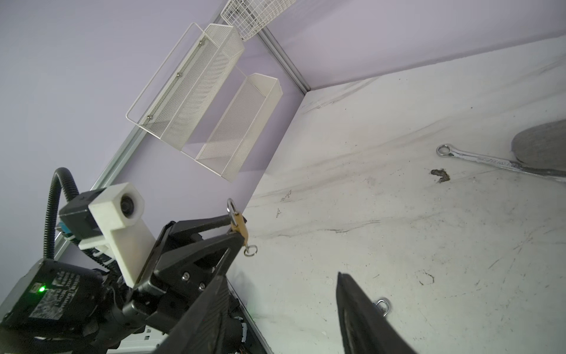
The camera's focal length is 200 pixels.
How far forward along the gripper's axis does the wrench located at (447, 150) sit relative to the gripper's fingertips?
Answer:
About 27.8 cm along the axis.
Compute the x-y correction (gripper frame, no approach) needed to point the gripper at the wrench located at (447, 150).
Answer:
You'd move 31.3 cm right and 4.5 cm down.
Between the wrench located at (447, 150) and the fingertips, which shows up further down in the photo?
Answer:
The fingertips are further down in the photo.
